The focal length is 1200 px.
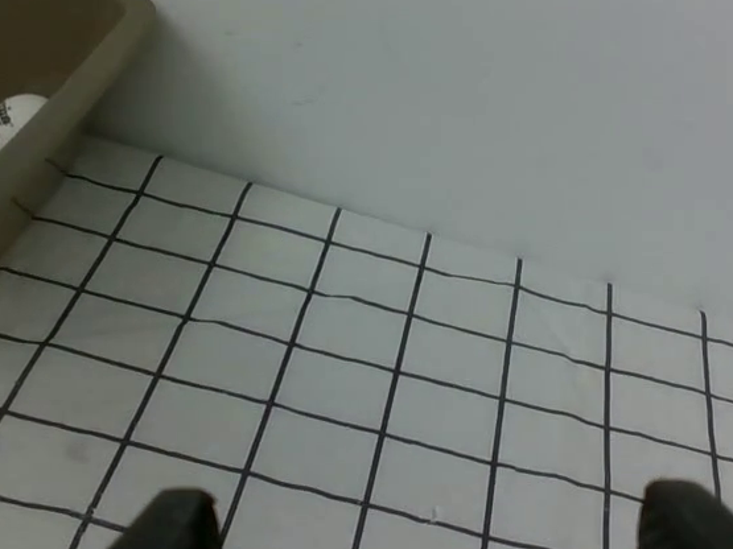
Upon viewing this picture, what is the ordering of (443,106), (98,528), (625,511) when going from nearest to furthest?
(98,528)
(625,511)
(443,106)

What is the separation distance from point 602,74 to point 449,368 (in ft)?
0.495

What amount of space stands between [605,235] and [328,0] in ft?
0.584

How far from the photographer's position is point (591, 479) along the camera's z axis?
0.494m

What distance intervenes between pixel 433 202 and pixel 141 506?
9.12 inches

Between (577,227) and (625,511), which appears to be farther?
(577,227)

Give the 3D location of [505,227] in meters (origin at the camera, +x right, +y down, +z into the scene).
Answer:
(0.070, -0.024, 0.600)

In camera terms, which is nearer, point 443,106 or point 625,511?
point 625,511

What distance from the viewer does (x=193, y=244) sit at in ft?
1.852

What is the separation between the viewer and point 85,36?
1.849ft

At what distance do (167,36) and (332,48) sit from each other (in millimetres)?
81

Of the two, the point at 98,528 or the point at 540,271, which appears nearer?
the point at 98,528

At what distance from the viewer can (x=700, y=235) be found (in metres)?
0.580

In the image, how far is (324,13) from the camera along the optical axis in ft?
1.809

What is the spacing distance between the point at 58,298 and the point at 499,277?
0.212m

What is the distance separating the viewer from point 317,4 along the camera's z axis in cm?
54.9

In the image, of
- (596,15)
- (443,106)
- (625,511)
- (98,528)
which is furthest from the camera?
(443,106)

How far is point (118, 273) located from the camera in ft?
1.766

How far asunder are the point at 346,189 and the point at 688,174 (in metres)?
0.168

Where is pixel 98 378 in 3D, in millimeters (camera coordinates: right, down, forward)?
(-108, 42, 485)

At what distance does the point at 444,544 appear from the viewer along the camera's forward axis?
45.2cm

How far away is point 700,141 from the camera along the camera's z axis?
0.551 meters

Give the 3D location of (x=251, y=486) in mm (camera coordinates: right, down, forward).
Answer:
(-44, 81, 458)
